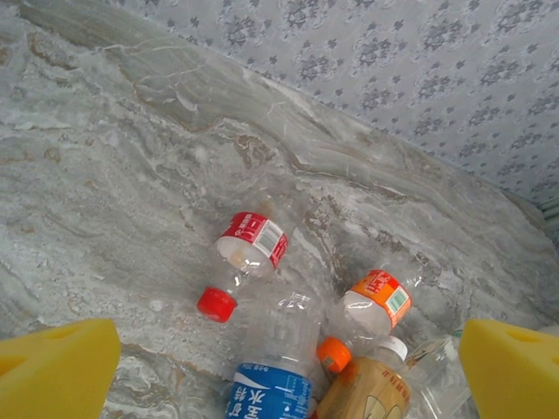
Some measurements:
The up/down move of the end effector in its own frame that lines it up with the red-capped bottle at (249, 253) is 0.092 meters down.
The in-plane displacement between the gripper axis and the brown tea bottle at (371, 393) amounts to 0.074 meters right and 0.201 meters down.
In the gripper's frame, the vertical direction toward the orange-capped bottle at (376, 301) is down.
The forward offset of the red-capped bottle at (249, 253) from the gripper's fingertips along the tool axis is 0.185 meters.
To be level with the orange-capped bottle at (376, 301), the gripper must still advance 0.208 meters.
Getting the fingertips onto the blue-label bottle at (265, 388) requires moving 0.016 meters left, 0.161 meters down and 0.105 meters forward.
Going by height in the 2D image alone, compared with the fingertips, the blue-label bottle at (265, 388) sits lower.
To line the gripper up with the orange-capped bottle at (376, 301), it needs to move 0.092 meters right.
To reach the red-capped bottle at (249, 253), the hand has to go left.
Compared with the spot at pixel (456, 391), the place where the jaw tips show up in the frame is higher.
